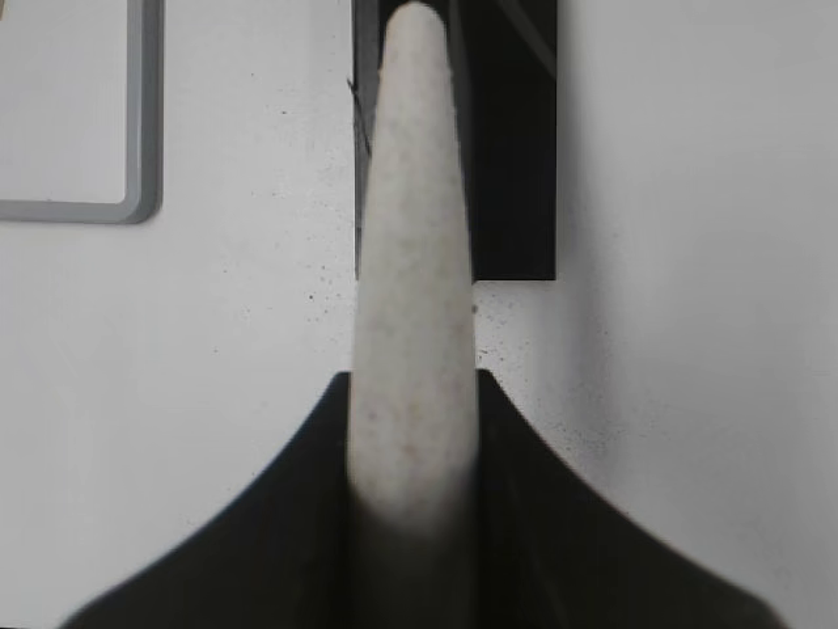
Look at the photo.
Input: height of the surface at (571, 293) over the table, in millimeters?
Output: 0 mm
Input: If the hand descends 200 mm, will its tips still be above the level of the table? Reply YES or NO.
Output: NO
